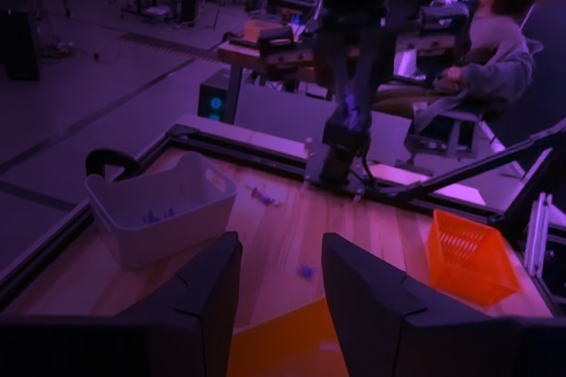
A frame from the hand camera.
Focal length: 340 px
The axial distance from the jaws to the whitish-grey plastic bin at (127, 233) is 28 cm.
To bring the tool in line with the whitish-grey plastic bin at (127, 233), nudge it left.
